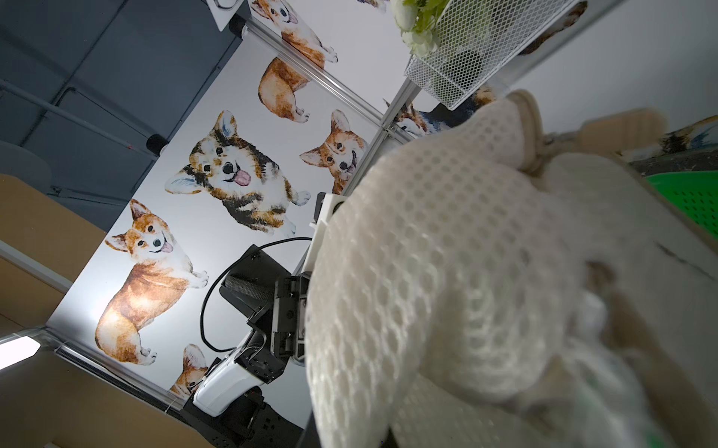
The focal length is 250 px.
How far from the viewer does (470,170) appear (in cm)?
6.3

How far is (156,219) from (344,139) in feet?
2.05

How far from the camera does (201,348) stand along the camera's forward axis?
0.76 m

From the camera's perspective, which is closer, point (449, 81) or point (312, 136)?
point (449, 81)

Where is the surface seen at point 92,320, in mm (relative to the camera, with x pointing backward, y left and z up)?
(-729, 744, -253)

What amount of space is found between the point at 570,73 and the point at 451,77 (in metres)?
0.22

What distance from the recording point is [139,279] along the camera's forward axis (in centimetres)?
74.8

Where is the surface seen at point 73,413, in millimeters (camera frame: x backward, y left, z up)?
(-783, 861, -546)

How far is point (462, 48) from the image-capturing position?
1.154ft

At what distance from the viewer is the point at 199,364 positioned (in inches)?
29.96

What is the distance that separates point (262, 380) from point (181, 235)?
0.57 metres

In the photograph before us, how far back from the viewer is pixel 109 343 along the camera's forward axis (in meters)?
0.73

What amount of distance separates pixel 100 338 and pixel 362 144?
0.96 m

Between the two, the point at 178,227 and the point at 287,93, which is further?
the point at 287,93

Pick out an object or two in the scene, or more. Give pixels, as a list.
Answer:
- bag [466, 272]

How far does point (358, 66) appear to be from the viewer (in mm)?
708

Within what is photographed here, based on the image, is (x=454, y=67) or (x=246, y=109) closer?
(x=454, y=67)

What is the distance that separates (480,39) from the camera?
33.3 cm
